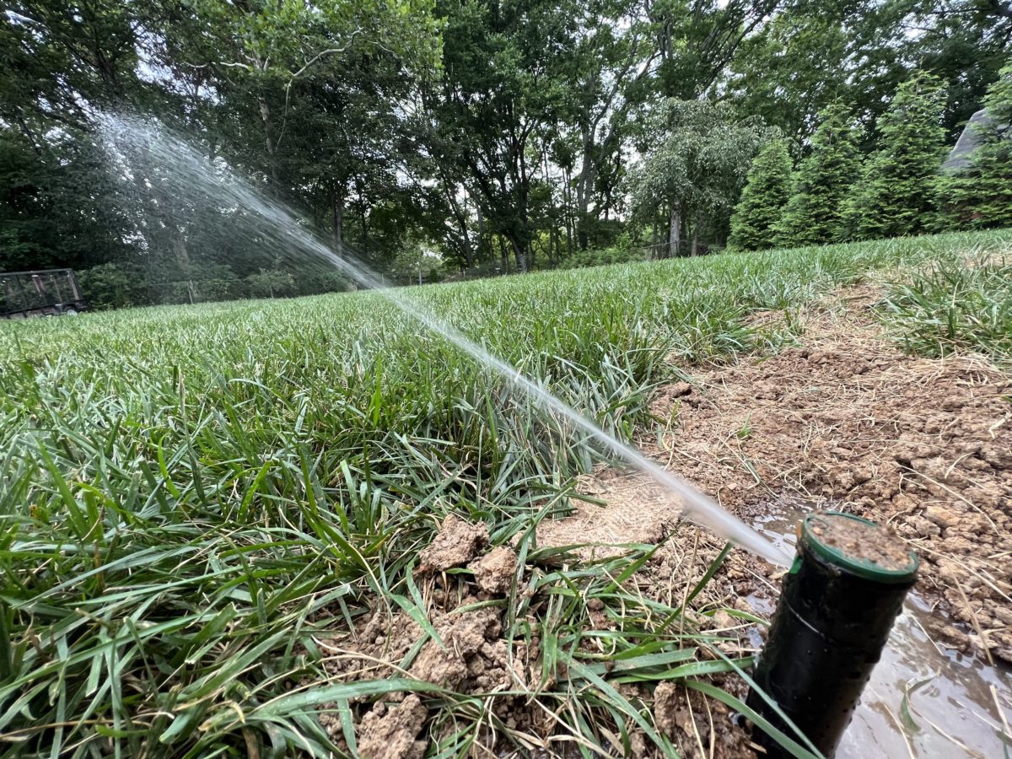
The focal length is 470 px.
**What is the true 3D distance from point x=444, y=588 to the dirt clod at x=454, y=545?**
25 millimeters

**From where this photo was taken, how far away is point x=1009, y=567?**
273 millimeters

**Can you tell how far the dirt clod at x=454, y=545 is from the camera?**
281 millimeters

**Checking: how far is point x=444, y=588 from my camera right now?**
276 millimeters

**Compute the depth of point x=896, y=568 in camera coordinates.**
238 millimeters

